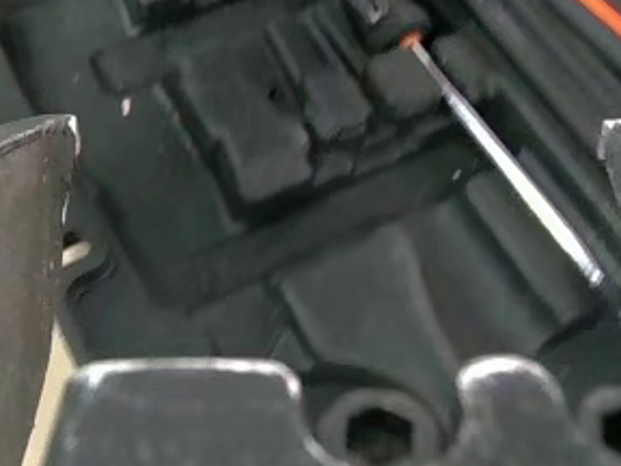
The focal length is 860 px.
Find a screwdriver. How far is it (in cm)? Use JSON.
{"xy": [460, 106], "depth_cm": 23.9}
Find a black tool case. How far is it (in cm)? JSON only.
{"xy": [283, 199], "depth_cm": 22.4}
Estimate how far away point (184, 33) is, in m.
0.263
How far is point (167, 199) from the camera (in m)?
0.232
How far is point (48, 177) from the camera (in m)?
0.093
